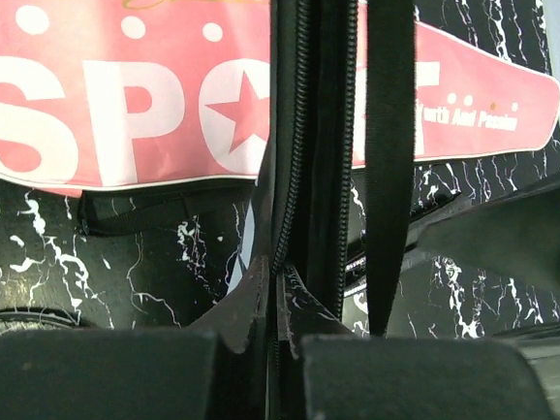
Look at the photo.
The image puts the spot at x=128, y=280 at a depth of 33.0 cm.
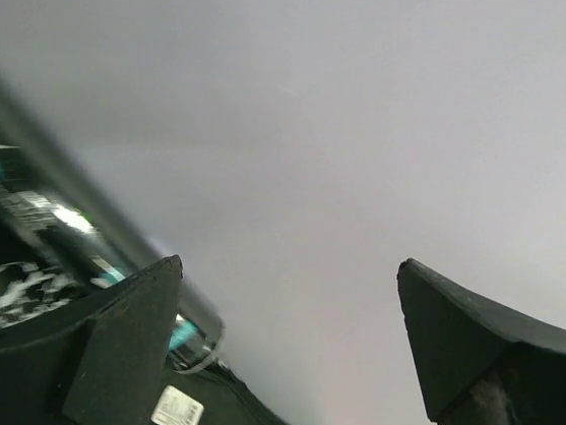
The image puts the spot at x=150, y=318 at a depth of 11.8 cm.
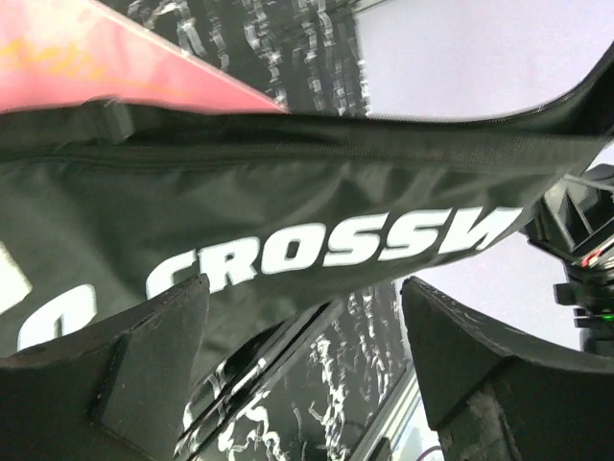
The image puts the spot at x=313, y=432 at a depth of 47.4 cm.
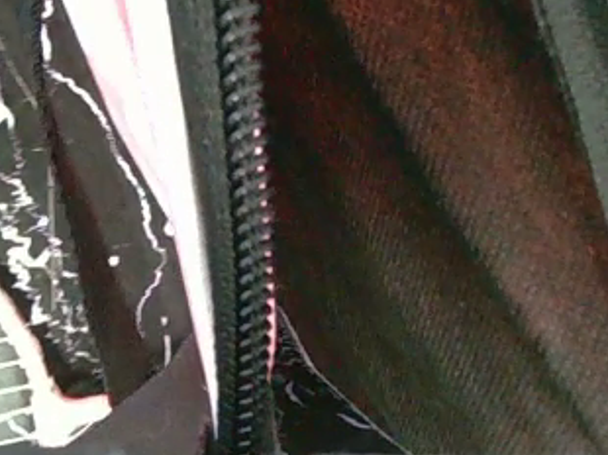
The image puts the spot at x=202, y=391 at a depth of 9.6 cm.
